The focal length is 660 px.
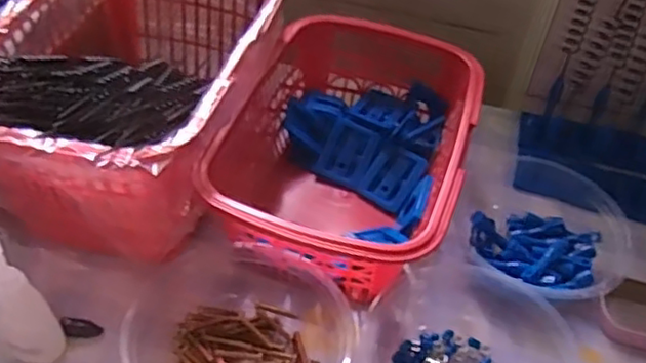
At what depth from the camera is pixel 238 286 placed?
414 millimetres

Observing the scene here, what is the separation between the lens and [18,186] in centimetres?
37.9

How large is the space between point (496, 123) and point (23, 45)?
0.357 m

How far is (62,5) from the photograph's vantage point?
1.497 ft

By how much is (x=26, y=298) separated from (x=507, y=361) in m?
0.268

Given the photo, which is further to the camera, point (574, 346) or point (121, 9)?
point (121, 9)

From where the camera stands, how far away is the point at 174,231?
36.8 centimetres

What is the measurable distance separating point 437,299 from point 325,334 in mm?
78

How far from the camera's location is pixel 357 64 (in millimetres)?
516

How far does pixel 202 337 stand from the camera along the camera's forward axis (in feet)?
1.224

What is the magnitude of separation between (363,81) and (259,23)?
12.0 cm

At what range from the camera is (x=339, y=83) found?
525 millimetres

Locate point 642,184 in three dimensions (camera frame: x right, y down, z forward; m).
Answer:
(0.237, 0.002, 0.485)

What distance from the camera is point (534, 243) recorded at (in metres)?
0.433

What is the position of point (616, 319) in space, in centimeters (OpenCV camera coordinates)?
(18.6, 8.8, 41.3)

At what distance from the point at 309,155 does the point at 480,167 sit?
13.3 centimetres

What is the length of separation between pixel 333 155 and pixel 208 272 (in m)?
0.129

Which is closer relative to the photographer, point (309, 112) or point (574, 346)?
point (574, 346)

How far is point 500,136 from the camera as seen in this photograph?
0.535 metres

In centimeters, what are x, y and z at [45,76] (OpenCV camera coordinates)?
(-16.1, -6.0, 39.1)
